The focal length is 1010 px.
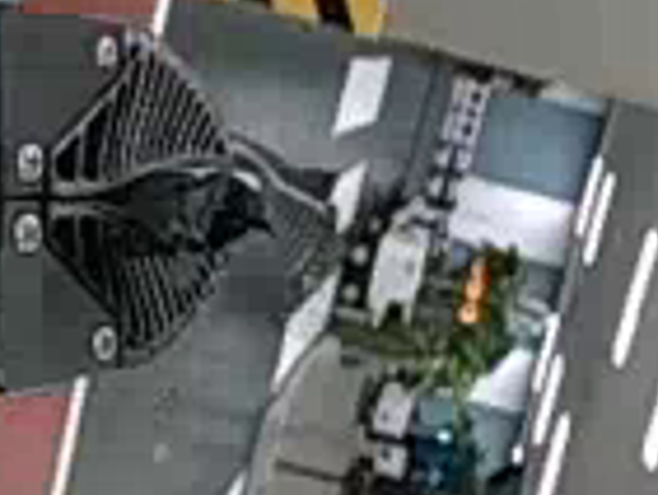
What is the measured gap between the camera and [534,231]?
13.448 m

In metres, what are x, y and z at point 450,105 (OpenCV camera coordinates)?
(1.639, -1.917, 13.512)

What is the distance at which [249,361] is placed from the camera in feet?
20.576

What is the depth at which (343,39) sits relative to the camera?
20.644 feet

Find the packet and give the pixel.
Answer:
(259, 207)

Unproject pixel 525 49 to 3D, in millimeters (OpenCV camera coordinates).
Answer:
(432, -441, 2193)

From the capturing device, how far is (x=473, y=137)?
529.79 inches

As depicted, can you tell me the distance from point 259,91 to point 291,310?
263.7 centimetres

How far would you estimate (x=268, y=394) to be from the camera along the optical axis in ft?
23.296

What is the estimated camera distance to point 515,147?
44.460 feet

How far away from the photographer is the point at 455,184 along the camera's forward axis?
13634 mm

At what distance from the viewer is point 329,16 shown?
89.05 inches
